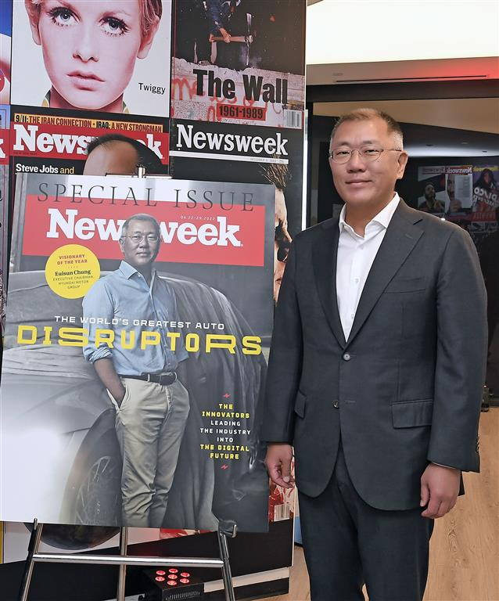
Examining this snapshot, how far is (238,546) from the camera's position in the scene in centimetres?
283

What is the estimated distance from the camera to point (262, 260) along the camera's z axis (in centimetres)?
207

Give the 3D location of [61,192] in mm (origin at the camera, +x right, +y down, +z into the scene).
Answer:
(-558, -319, 2055)

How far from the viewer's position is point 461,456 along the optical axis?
171 centimetres

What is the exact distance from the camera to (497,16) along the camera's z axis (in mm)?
4375

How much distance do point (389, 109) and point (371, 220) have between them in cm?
389

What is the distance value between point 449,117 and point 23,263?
14.9ft

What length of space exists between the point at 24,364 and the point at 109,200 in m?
0.54

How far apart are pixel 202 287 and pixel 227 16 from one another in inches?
44.4

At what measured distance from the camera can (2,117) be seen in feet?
8.11

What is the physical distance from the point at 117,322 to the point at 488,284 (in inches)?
194

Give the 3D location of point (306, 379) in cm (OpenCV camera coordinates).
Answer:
(16, 22, 191)

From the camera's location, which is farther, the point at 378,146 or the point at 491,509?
the point at 491,509

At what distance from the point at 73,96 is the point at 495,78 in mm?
3619

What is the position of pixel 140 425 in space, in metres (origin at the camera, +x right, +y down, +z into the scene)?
(-0.32, 0.36, 2.00)

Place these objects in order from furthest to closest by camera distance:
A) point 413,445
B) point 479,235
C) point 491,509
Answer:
point 479,235 → point 491,509 → point 413,445

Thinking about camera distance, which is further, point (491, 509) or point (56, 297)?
point (491, 509)

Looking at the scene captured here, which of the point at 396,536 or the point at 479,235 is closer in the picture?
the point at 396,536

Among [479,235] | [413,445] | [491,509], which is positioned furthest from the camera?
[479,235]

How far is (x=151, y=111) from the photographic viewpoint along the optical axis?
2.55 metres

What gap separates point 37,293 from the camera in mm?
2039

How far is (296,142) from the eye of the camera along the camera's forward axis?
2639mm

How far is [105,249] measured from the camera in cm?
204
